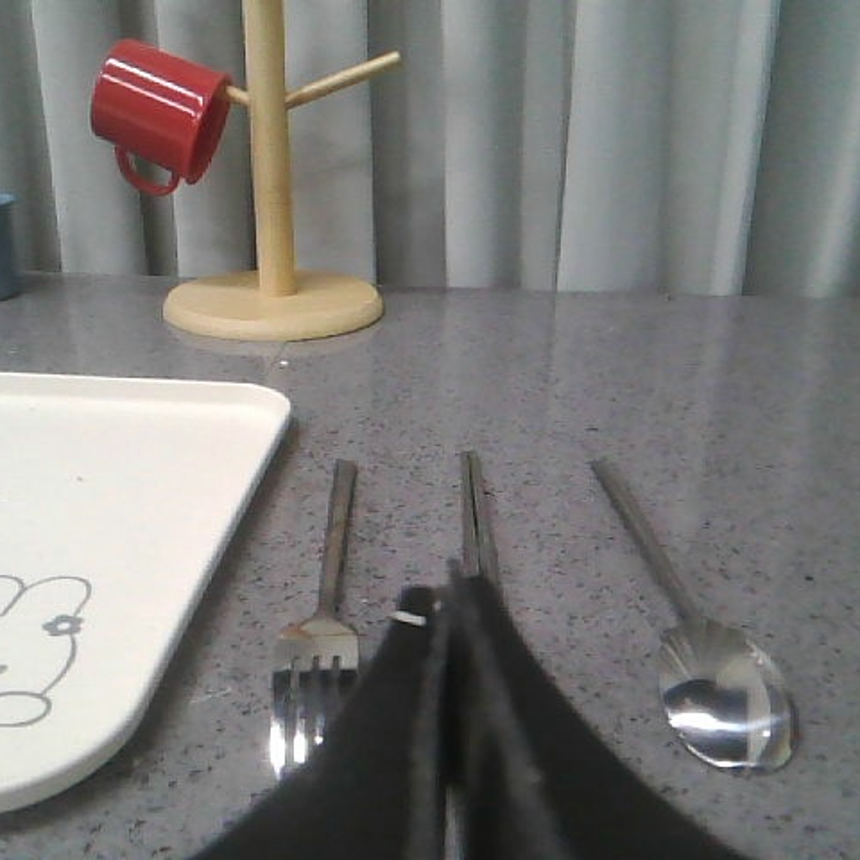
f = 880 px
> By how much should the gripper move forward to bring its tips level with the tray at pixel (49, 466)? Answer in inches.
Approx. 9.7 in.
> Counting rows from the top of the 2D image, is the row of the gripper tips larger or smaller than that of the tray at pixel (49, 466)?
The row number is larger for the gripper tips.
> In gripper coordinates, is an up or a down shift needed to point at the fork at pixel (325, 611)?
Move the gripper down.
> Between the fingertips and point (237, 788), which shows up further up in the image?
In the image, the fingertips appear further up.
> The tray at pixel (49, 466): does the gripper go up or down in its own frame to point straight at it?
It's down in the gripper's frame.
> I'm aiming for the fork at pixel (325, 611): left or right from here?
Hmm, left.
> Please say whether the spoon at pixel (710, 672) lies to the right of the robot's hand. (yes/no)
yes
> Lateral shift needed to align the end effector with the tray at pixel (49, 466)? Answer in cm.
16.9 cm left, approximately.
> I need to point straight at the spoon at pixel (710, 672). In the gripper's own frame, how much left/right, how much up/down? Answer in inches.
Go 3.1 in right and 3.7 in down.
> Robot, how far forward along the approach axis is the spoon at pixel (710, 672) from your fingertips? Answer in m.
Roughly 0.121 m.
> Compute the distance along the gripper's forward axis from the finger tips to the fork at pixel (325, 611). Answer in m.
The fork at pixel (325, 611): 0.143 m.
